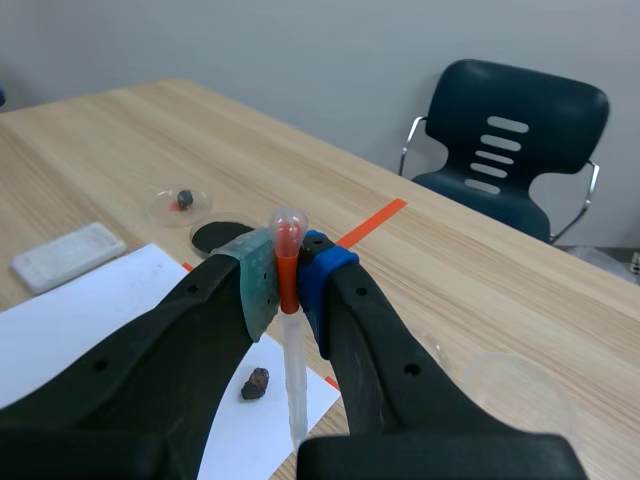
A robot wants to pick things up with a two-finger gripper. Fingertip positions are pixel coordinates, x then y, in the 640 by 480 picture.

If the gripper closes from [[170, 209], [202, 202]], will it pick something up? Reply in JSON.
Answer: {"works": true}

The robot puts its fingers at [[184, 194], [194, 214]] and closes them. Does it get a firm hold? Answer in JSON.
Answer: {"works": true}

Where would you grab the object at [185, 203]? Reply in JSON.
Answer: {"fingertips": [[171, 206], [201, 203]]}

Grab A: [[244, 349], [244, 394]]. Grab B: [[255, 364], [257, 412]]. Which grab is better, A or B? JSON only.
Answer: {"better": "B", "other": "slips"}

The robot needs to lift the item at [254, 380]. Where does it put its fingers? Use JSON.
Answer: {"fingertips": [[232, 382], [279, 391]]}

